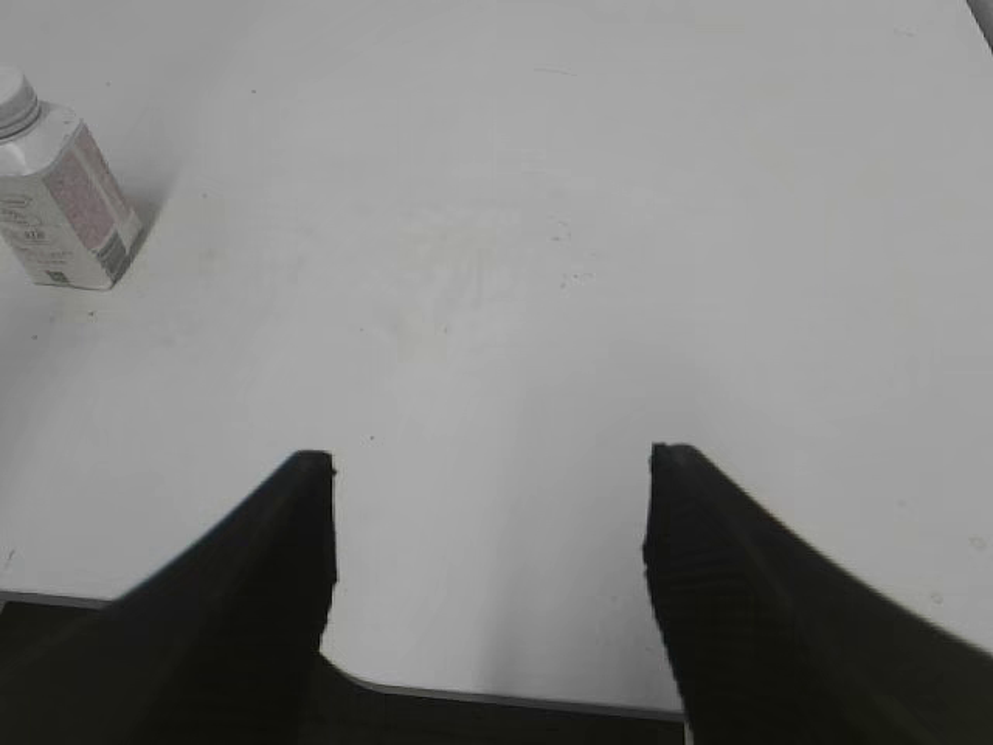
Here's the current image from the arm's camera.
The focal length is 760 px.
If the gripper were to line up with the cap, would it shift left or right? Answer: left
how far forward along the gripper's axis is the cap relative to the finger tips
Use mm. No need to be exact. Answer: 283mm
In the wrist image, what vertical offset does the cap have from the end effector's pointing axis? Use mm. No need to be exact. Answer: 27mm up
